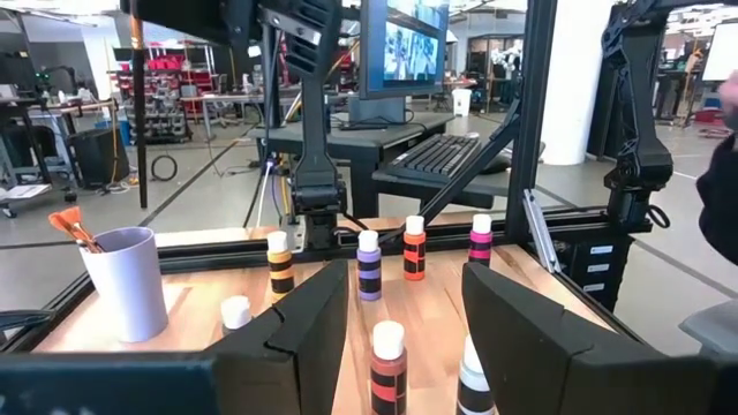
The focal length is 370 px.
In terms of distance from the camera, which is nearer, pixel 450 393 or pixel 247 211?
pixel 450 393

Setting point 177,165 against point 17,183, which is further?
point 177,165

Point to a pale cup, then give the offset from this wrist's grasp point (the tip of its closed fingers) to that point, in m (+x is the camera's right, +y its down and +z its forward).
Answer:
(125, 283), offset (-0.302, 0.066, 0.328)

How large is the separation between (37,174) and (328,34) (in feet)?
15.216

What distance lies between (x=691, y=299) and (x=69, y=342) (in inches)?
97.54

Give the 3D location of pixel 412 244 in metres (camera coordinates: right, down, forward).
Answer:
(0.061, 0.052, 0.573)

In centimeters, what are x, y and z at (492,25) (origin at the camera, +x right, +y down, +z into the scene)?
(150.8, -231.5, 464.1)

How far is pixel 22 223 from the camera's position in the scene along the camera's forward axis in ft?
9.878

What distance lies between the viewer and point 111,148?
3961 mm

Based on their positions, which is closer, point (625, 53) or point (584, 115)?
point (625, 53)

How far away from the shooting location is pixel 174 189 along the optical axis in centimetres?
367.5

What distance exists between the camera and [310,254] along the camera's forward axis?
651 millimetres

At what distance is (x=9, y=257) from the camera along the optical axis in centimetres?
247.5

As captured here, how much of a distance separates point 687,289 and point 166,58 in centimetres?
575.3

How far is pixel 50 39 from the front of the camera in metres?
3.964

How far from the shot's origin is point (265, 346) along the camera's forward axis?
60 mm

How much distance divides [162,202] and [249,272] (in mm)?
3257

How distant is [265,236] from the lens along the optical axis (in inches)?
29.01
